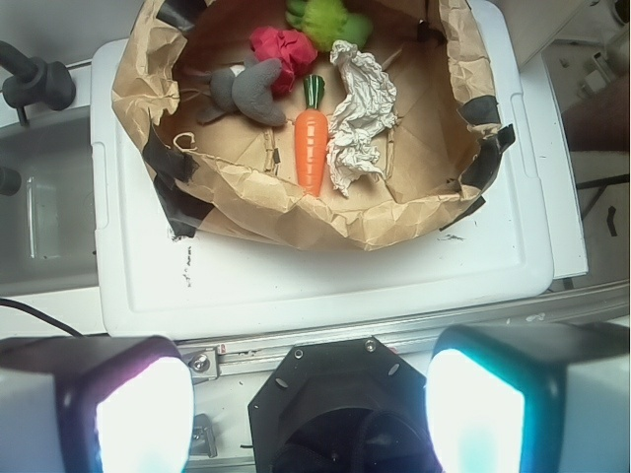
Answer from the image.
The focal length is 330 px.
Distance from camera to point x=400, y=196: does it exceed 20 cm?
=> Yep.
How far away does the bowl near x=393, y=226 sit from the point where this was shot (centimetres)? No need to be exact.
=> 21 cm.
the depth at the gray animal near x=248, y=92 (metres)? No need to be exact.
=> 0.27 m.
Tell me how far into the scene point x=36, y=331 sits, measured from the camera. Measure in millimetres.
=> 327 mm.
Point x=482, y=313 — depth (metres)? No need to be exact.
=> 0.32 m.
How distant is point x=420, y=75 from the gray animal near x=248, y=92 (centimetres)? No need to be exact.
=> 16 cm.
